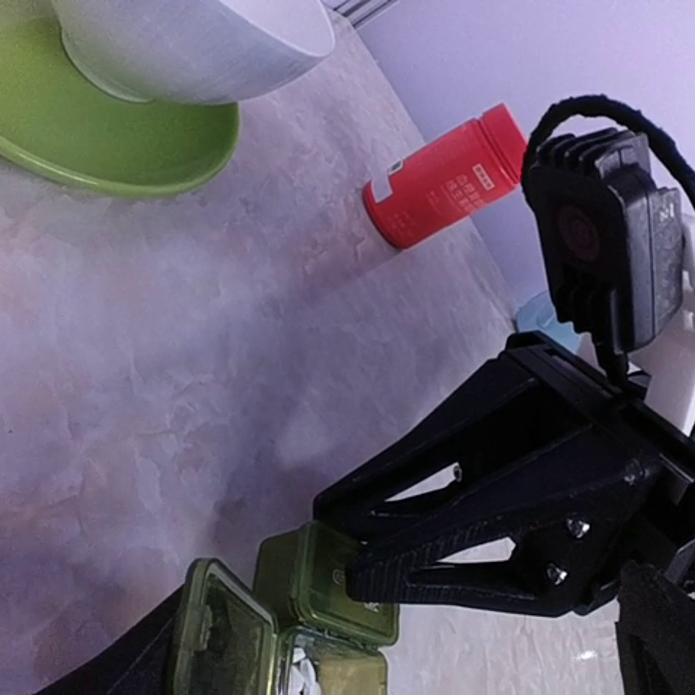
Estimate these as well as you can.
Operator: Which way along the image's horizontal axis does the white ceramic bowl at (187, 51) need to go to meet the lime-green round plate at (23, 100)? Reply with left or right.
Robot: left
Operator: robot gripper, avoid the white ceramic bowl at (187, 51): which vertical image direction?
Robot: down
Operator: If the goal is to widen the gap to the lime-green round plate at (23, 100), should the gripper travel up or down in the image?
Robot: down
